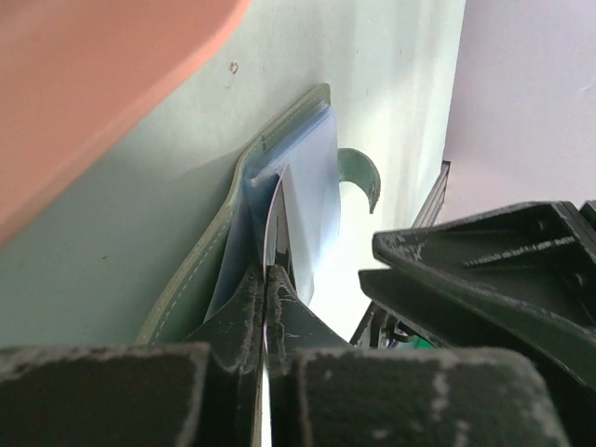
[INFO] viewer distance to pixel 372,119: 28.2 cm
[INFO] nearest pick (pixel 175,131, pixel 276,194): pixel 175,131
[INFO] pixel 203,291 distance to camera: 13.6 cm
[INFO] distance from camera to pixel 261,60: 14.6 cm
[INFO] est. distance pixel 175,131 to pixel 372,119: 19.4 cm
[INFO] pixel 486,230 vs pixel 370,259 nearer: pixel 486,230
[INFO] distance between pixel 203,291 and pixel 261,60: 8.6 cm
